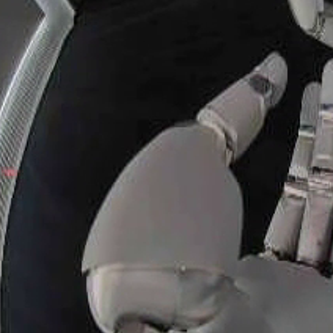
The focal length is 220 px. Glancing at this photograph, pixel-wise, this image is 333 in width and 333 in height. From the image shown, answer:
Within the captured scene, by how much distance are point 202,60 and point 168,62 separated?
0.544ft

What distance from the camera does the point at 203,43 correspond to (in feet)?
3.01

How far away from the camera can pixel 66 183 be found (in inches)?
40.41

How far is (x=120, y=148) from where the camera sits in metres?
0.94

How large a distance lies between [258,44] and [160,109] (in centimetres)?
47.2

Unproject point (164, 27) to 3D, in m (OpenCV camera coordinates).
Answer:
(-0.046, -0.585, 1.074)

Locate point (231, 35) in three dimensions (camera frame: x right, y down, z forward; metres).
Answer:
(0.269, -0.477, 0.861)

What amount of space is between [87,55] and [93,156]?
62.4cm

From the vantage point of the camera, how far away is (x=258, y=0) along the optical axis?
0.86 metres

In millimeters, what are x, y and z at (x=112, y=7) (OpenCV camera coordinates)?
(-455, -873, 1403)

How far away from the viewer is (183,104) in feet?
2.81

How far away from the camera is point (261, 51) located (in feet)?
2.53

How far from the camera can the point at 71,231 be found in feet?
2.93

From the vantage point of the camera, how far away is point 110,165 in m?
0.93

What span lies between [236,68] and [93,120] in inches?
28.18

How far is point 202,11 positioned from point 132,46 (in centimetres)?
40.4

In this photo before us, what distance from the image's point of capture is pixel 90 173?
975 mm

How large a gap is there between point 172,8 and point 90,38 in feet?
2.01
